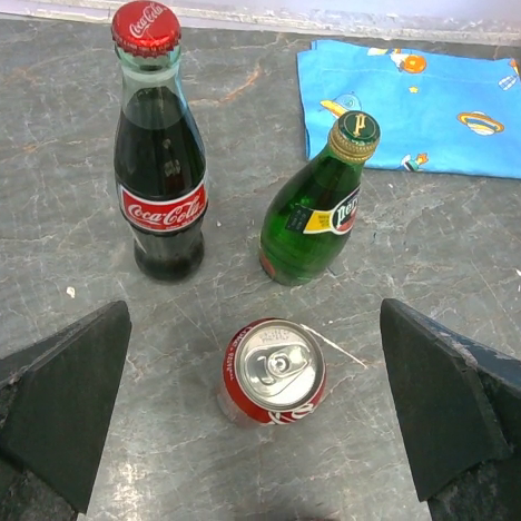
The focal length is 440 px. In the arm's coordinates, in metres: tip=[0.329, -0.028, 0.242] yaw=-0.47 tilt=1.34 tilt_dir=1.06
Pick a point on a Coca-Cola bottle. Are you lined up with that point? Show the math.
Coca-Cola bottle: at (159, 161)
Spot straight below the gripper: (228, 375)
Offset right in the image ~ -0.044 m
Offset up in the image ~ 0.097 m
Image right, in the arm's axes = (cos(yaw), sin(yaw)) = (cos(-0.47), sin(-0.47)) = (0.892, -0.453)
Image up, in the arm's axes = (-sin(yaw), cos(yaw)) = (0.453, 0.892)
Move = offset right * image right + offset up * image up = -0.044 * (0.892, -0.453) + 0.097 * (0.453, 0.892) = (0.005, 0.106) m
New position = tip + move = (0.329, -0.028) + (0.005, 0.106) = (0.334, 0.078) m
Length of the move = sqrt(0.005**2 + 0.106**2) = 0.106 m
Lined up (within 0.02 m)? 0.106 >= 0.02, so no
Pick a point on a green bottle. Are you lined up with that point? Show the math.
Green bottle: at (311, 215)
Spot straight below the gripper: (228, 375)
Offset right in the image ~ 0.053 m
Offset up in the image ~ 0.105 m
Image right, in the arm's axes = (cos(yaw), sin(yaw)) = (cos(-0.47), sin(-0.47)) = (0.892, -0.453)
Image up, in the arm's axes = (-sin(yaw), cos(yaw)) = (0.453, 0.892)
Move = offset right * image right + offset up * image up = 0.053 * (0.892, -0.453) + 0.105 * (0.453, 0.892) = (0.095, 0.070) m
New position = tip + move = (0.329, -0.028) + (0.095, 0.070) = (0.424, 0.042) m
Length of the move = sqrt(0.095**2 + 0.070**2) = 0.118 m
Lined up (within 0.02 m)? 0.118 >= 0.02, so no
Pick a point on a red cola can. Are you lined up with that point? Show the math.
Red cola can: at (273, 362)
Spot straight below the gripper: (228, 375)
Offset right in the image ~ 0.025 m
Offset up in the image ~ 0.006 m
Image right, in the arm's axes = (cos(yaw), sin(yaw)) = (cos(-0.47), sin(-0.47)) = (0.892, -0.453)
Image up, in the arm's axes = (-sin(yaw), cos(yaw)) = (0.453, 0.892)
Move = offset right * image right + offset up * image up = 0.025 * (0.892, -0.453) + 0.006 * (0.453, 0.892) = (0.025, -0.006) m
New position = tip + move = (0.329, -0.028) + (0.025, -0.006) = (0.354, -0.034) m
Length of the move = sqrt(0.025**2 + (-0.006)**2) = 0.026 m
Lined up (within 0.02 m)? 0.026 >= 0.02, so no
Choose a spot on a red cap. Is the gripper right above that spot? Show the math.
Red cap: at (145, 26)
Spot straight below the gripper: (228, 375)
Offset right in the image ~ -0.045 m
Offset up in the image ~ 0.109 m
Image right, in the arm's axes = (cos(yaw), sin(yaw)) = (cos(-0.47), sin(-0.47)) = (0.892, -0.453)
Image up, in the arm's axes = (-sin(yaw), cos(yaw)) = (0.453, 0.892)
Move = offset right * image right + offset up * image up = -0.045 * (0.892, -0.453) + 0.109 * (0.453, 0.892) = (0.009, 0.118) m
New position = tip + move = (0.329, -0.028) + (0.009, 0.118) = (0.338, 0.090) m
Length of the move = sqrt(0.009**2 + 0.118**2) = 0.118 m
Lined up (within 0.02 m)? 0.118 >= 0.02, so no
